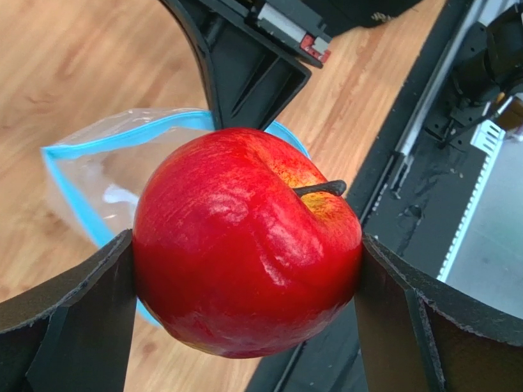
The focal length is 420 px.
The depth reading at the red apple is 10.9 cm.
